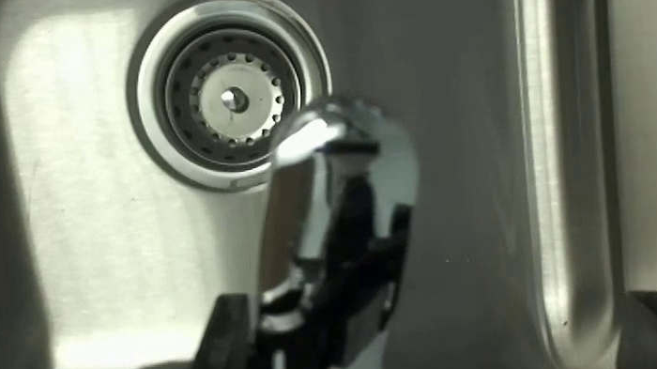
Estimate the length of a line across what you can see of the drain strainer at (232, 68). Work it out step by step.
True size ≈ 11.9 cm
Edges: (164, 165), (280, 3)
Apparent size = √((280 - 164)² + (165 - 3)²) = 199 px
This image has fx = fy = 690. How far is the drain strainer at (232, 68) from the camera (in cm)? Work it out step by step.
Depth = focal length × true size / apparent size = 690 × 11.9 / 199 = 41.3 cm
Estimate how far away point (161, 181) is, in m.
0.421
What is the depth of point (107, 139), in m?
0.418
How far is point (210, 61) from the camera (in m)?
0.424
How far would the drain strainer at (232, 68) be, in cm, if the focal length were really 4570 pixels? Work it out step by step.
Depth = focal length × true size / apparent size = 4570 × 11.9 / 199 = 273.3 cm
